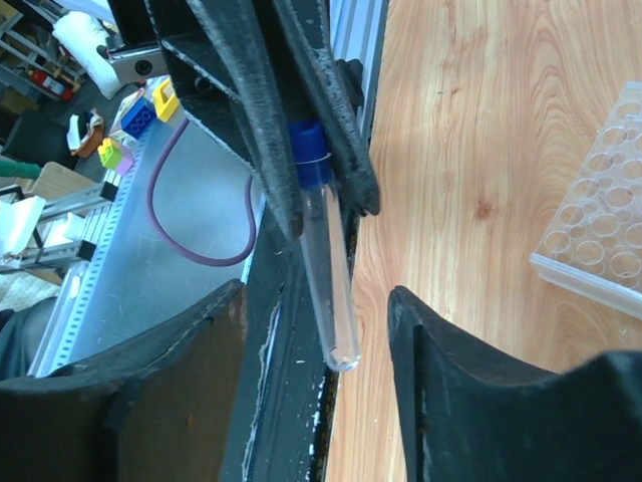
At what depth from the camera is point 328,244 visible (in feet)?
0.39

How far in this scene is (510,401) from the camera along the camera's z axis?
0.154 feet

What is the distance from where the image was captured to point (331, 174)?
0.11 meters

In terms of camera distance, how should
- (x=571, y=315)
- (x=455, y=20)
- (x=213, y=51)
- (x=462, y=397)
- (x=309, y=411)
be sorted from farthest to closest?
(x=455, y=20) > (x=309, y=411) > (x=571, y=315) > (x=213, y=51) > (x=462, y=397)

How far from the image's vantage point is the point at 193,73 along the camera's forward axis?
146mm

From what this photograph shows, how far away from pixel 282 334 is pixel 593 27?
36.8 cm

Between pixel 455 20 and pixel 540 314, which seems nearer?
pixel 540 314

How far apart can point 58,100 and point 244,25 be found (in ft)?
17.72

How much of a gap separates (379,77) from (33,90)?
5.15 metres

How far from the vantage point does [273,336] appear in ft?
1.33

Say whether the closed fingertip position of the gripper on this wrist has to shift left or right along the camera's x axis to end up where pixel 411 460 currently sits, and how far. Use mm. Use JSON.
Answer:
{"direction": "right", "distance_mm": 24}

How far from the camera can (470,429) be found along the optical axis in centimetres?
6.0

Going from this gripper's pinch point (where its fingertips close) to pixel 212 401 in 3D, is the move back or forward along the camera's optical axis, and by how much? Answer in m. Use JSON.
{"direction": "back", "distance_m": 0.040}

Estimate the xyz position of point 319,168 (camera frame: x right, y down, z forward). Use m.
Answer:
(0.000, -0.018, 0.110)

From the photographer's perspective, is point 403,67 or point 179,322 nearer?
point 179,322

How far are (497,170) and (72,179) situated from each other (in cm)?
265.1

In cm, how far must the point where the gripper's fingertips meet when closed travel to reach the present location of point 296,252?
28.5

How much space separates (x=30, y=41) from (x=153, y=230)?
16.024 ft

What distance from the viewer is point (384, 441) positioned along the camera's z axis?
0.31 meters

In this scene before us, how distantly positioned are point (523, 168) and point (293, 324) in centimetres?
23.7

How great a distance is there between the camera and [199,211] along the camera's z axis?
0.58 metres

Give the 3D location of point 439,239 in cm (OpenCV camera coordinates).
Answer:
(9.6, -0.1, 34.4)

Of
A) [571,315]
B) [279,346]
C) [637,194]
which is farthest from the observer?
[279,346]

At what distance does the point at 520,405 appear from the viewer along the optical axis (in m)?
0.04

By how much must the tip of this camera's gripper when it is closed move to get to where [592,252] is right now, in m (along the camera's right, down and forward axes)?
(0.158, -0.011, 0.093)

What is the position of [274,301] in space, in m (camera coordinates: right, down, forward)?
(-0.045, 0.059, 0.424)

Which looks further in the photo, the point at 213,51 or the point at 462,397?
the point at 213,51
